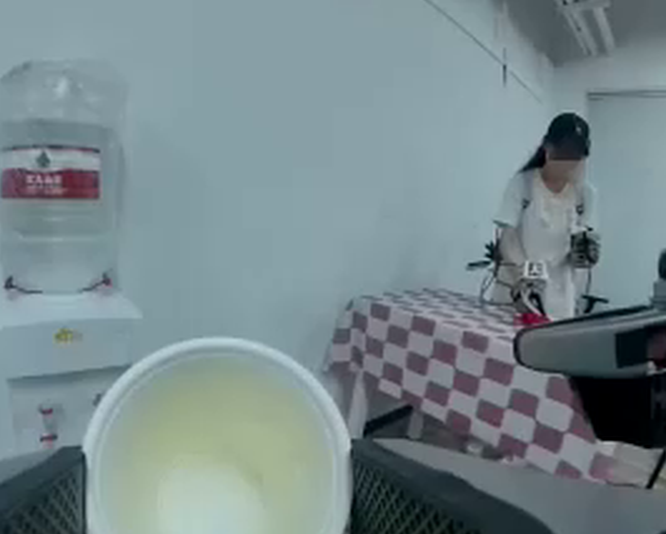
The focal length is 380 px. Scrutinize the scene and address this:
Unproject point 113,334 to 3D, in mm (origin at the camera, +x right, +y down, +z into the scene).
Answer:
(-390, 127, 598)

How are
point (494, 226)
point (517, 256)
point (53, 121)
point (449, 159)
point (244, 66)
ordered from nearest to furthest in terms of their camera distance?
point (53, 121) → point (244, 66) → point (517, 256) → point (449, 159) → point (494, 226)

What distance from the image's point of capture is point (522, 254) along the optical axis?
58.93 inches

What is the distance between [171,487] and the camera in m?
0.085

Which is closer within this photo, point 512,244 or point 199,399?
point 199,399

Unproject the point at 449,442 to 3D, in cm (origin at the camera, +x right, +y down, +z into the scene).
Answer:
(60.0, 84.4, 181.8)

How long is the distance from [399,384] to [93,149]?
3.690 ft

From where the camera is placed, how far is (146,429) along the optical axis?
0.276 ft

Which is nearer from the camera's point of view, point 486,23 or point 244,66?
point 244,66

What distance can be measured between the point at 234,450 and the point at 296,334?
123.3 centimetres

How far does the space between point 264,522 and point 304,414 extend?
0.101ft

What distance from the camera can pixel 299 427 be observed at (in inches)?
3.73

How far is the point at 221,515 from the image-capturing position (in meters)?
0.085

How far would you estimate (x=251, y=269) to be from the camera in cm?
112.4

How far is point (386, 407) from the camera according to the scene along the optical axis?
1.868 m

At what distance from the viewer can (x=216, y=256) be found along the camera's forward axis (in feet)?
3.375

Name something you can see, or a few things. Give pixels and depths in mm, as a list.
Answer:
- cup (214,475): 90 mm

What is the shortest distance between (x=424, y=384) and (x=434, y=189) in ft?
3.095
